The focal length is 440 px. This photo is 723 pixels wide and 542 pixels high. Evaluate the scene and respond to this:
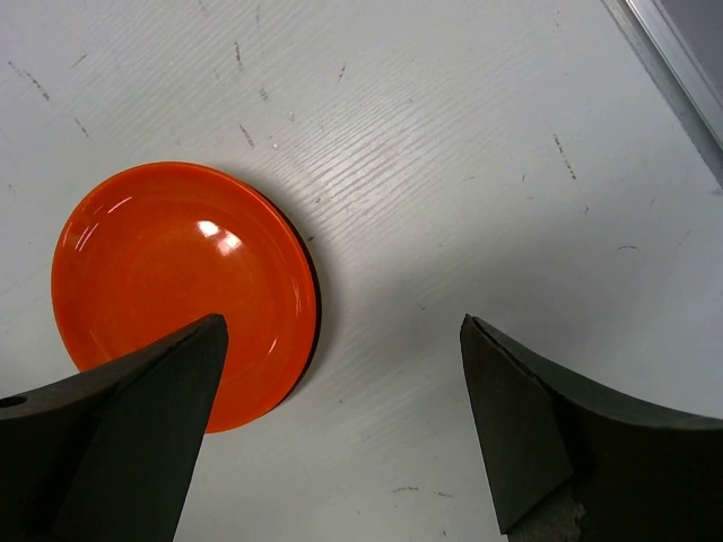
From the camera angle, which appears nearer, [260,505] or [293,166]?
[293,166]

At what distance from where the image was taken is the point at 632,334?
23.7cm

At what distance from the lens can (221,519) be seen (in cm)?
29.0

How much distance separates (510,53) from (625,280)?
0.133m

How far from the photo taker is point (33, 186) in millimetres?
274

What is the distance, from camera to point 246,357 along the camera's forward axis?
0.829ft

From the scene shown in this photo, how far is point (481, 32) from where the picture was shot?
0.226 metres

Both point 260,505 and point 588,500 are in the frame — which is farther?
point 260,505

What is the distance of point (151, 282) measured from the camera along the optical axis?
25.5 cm

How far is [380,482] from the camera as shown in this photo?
0.886 ft

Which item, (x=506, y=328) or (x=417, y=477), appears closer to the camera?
(x=506, y=328)

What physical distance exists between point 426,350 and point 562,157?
0.416ft

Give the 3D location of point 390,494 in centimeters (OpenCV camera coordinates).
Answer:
(1.8, 13.3, 27.0)

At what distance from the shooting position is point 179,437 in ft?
0.368

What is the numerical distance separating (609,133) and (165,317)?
0.862 feet

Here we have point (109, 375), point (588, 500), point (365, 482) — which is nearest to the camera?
point (588, 500)

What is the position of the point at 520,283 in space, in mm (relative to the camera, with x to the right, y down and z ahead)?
(87, 3, 241)

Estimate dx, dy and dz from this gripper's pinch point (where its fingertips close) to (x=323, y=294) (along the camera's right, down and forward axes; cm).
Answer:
(-1.6, -0.7, 10.8)

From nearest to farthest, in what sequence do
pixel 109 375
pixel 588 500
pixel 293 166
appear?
pixel 588 500 → pixel 109 375 → pixel 293 166

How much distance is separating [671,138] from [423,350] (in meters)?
0.169

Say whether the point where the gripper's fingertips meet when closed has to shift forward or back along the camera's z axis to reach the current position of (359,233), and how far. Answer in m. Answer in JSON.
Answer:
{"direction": "forward", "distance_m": 0.100}

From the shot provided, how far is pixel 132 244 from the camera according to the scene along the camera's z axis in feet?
0.821

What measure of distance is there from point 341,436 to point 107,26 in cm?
27.7

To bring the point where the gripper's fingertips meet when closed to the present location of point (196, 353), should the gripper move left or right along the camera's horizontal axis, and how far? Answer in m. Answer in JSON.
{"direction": "left", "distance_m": 0.040}

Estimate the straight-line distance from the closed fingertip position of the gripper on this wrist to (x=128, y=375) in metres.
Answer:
0.072

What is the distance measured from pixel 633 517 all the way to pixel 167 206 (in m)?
0.241

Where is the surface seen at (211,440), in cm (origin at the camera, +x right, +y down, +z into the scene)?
(-9.6, 10.5, 28.2)
